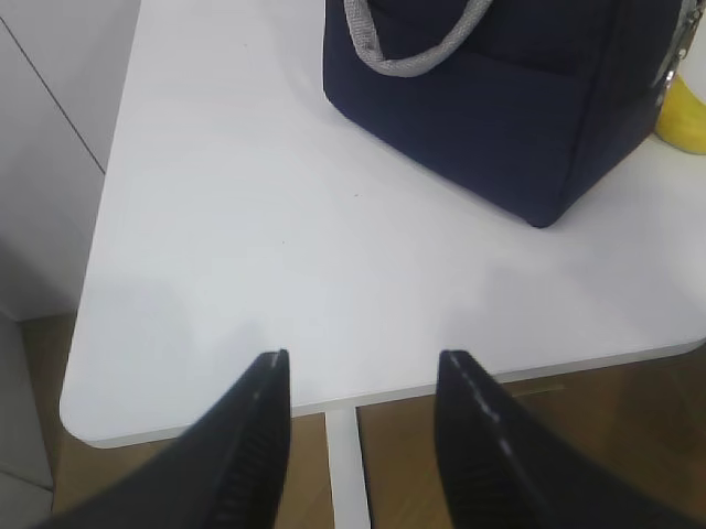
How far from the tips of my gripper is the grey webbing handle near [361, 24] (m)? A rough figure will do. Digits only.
0.25
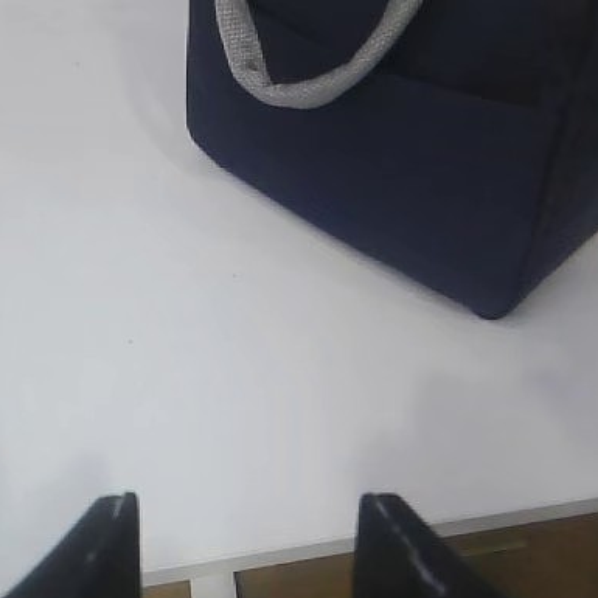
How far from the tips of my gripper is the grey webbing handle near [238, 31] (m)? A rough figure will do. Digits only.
0.25
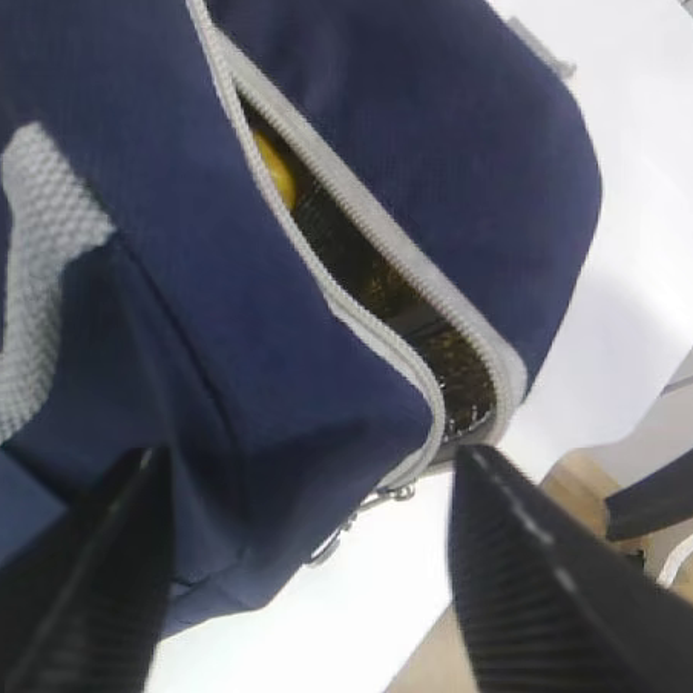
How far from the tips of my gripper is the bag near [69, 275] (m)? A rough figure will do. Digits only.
0.05
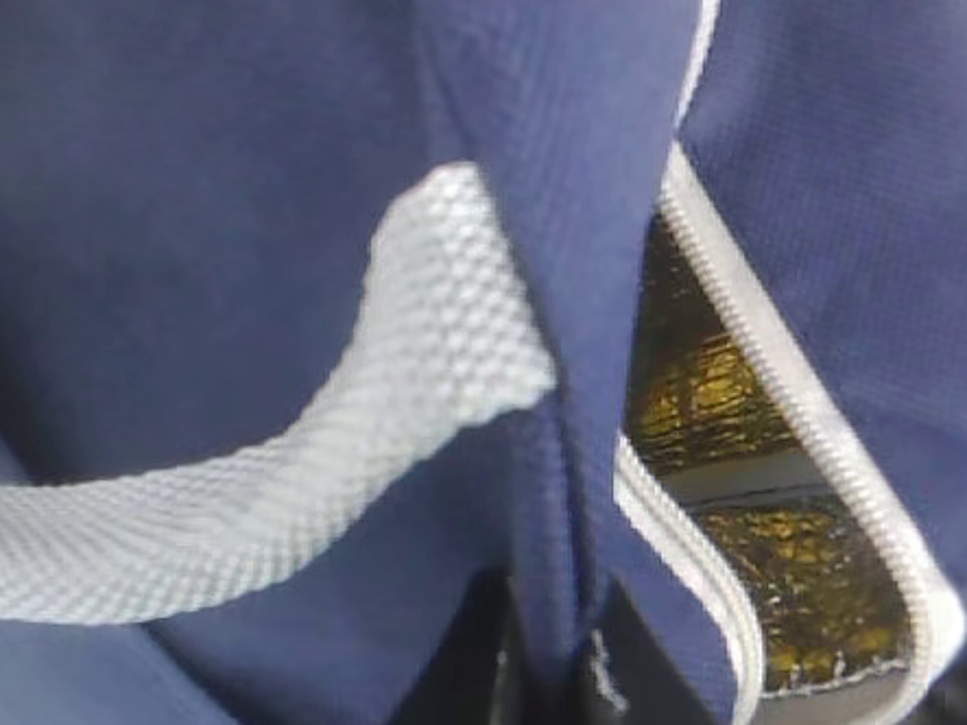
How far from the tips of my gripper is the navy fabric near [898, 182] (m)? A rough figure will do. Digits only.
0.09
